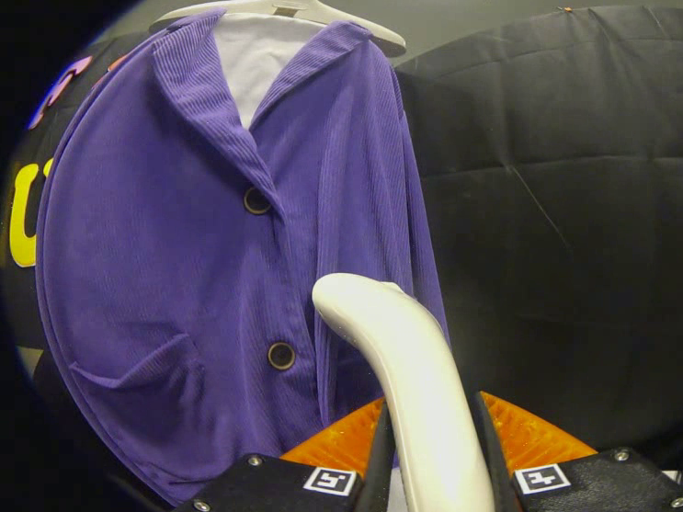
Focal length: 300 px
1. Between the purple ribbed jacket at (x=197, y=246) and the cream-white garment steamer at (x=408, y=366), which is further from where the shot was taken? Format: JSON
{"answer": "purple ribbed jacket"}
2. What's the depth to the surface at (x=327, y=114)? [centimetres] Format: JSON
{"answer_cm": 23.9}
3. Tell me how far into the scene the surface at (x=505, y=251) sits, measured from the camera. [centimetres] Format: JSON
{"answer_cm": 57.5}
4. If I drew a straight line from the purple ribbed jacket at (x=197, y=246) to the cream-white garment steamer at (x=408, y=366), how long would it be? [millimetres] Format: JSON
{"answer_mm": 154}
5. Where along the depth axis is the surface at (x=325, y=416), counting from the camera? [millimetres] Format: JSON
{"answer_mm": 187}
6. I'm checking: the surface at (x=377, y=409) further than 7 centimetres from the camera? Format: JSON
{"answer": true}
